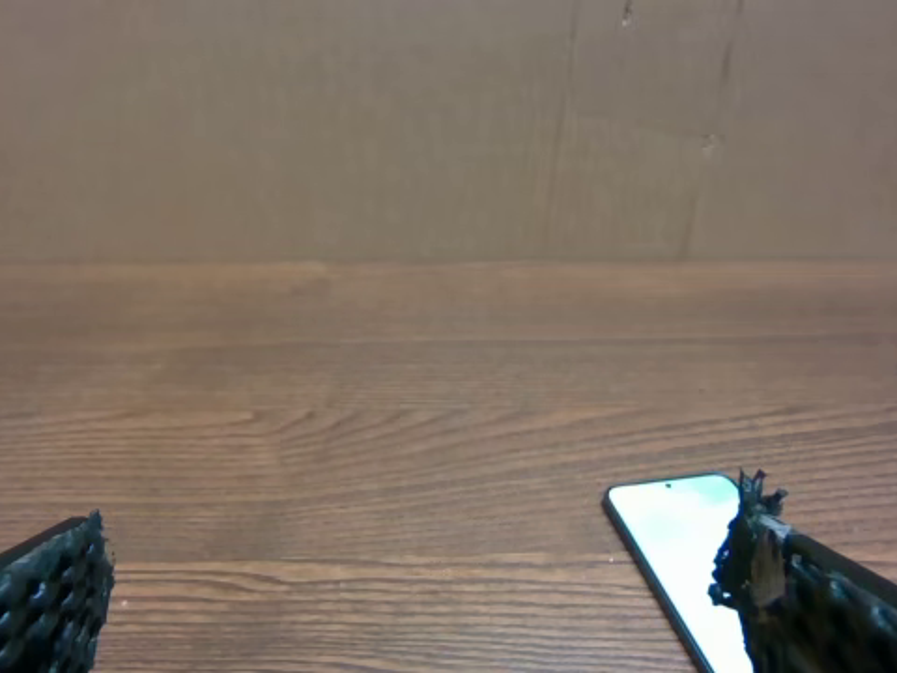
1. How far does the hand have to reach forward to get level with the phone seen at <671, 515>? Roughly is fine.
7 inches
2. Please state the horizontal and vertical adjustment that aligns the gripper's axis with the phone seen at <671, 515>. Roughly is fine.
right: 6 inches, down: 6 inches
